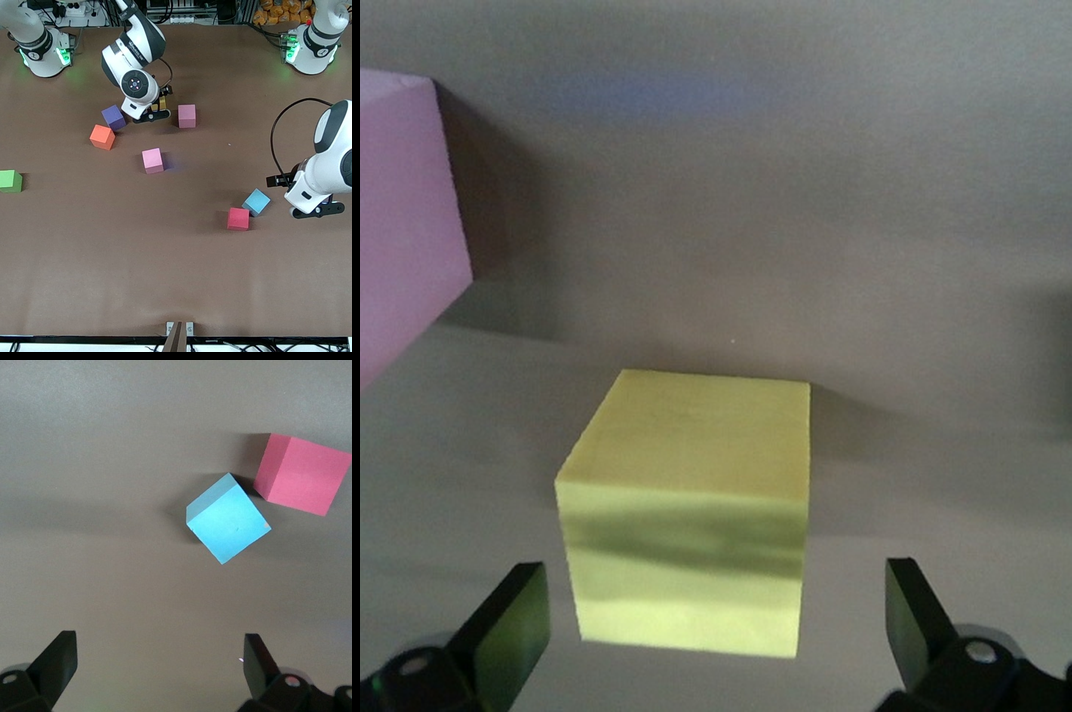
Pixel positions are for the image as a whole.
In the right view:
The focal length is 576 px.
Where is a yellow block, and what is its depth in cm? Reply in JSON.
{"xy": [687, 512], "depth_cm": 14.0}
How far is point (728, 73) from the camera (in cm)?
13.7
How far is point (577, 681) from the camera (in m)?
0.328
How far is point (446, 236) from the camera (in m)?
0.161
